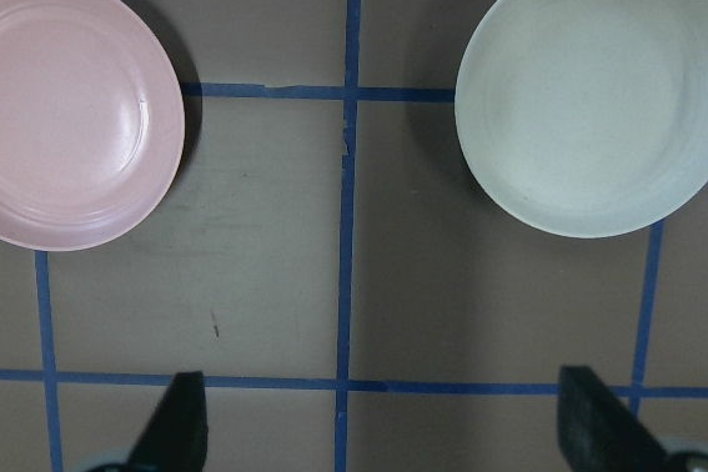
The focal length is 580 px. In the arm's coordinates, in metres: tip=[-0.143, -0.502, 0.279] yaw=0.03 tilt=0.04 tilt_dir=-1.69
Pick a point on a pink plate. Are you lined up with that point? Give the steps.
Pink plate: pixel (53, 110)
Spot straight below the gripper: (353, 189)
Offset right in the picture ~ -0.226 m
Offset up in the picture ~ 0.068 m
Picture right, in the arm's axes = (cos(yaw), sin(yaw)) = (cos(0.03), sin(0.03)) = (1.000, 0.030)
Picture up, in the arm's axes = (-sin(yaw), cos(yaw)) = (-0.030, 1.000)
Move = offset right * picture right + offset up * picture up = -0.226 * (1.000, 0.030) + 0.068 * (-0.030, 1.000) = (-0.228, 0.061) m
Goal = tip + move = (-0.143, -0.502) + (-0.228, 0.061) = (-0.371, -0.441) m
Length of the move = sqrt((-0.228)**2 + 0.061**2) = 0.236 m
Lined up (within 0.02 m)? 0.236 >= 0.02, so no
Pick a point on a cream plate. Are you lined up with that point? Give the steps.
Cream plate: pixel (592, 91)
Spot straight below the gripper: (353, 189)
Offset right in the picture ~ 0.176 m
Offset up in the picture ~ 0.071 m
Picture right, in the arm's axes = (cos(yaw), sin(yaw)) = (cos(0.03), sin(0.03)) = (1.000, 0.030)
Picture up, in the arm's axes = (-sin(yaw), cos(yaw)) = (-0.030, 1.000)
Move = offset right * picture right + offset up * picture up = 0.176 * (1.000, 0.030) + 0.071 * (-0.030, 1.000) = (0.174, 0.076) m
Goal = tip + move = (-0.143, -0.502) + (0.174, 0.076) = (0.031, -0.426) m
Length of the move = sqrt(0.174**2 + 0.076**2) = 0.190 m
Lined up (within 0.02 m)? 0.190 >= 0.02, so no
